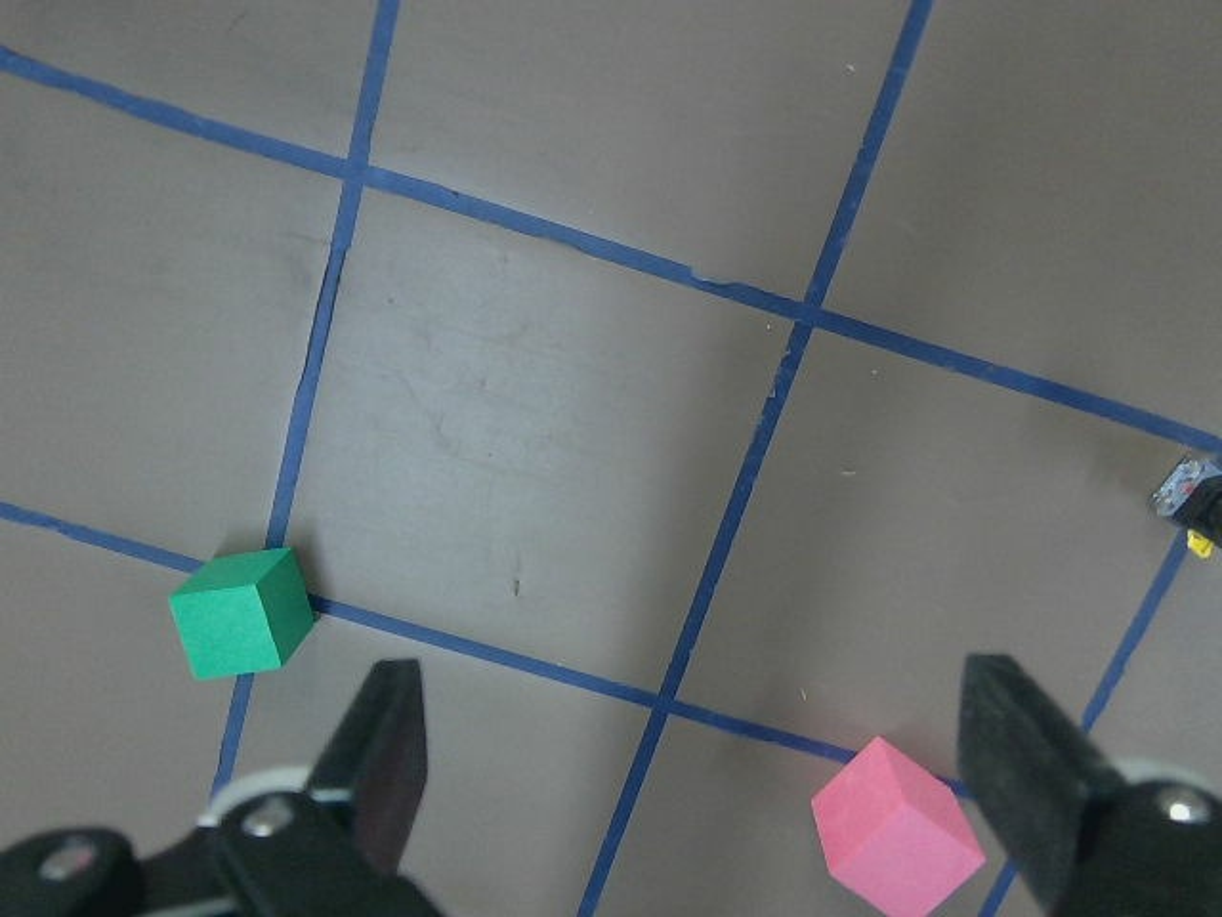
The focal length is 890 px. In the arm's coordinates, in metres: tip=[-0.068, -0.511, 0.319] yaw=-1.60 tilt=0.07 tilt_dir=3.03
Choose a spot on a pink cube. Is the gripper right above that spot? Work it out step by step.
Pink cube: pixel (898, 835)
Going straight down, the gripper lands at: (665, 367)
Gap right in the image ≈ 0.116 m
Gap up in the image ≈ -0.232 m
Image right, in the arm's axes = (cos(yaw), sin(yaw)) = (cos(-1.60), sin(-1.60)) = (-0.029, -1.000)
Image up, in the arm's axes = (-sin(yaw), cos(yaw)) = (1.000, -0.029)
Move = gap right × image right + gap up × image up = 0.116 × (-0.029, -1.000) + (-0.232) × (1.000, -0.029) = (-0.235, -0.109) m
New position = tip + move = (-0.068, -0.511) + (-0.235, -0.109) = (-0.303, -0.620) m
Distance to move = √((-0.235)² + (-0.109)²) = 0.259 m
Lined up (within 0.02 m)? 0.259 ≥ 0.02, so no
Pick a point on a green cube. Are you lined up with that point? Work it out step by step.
Green cube: pixel (243, 612)
Going straight down, the gripper lands at: (665, 367)
Gap right in the image ≈ -0.212 m
Gap up in the image ≈ -0.110 m
Image right, in the arm's axes = (cos(yaw), sin(yaw)) = (cos(-1.60), sin(-1.60)) = (-0.029, -1.000)
Image up, in the arm's axes = (-sin(yaw), cos(yaw)) = (1.000, -0.029)
Move = gap right × image right + gap up × image up = -0.212 × (-0.029, -1.000) + (-0.110) × (1.000, -0.029) = (-0.104, 0.215) m
New position = tip + move = (-0.068, -0.511) + (-0.104, 0.215) = (-0.172, -0.296) m
Distance to move = √((-0.104)² + 0.215²) = 0.239 m
Lined up (within 0.02 m)? 0.239 ≥ 0.02, so no
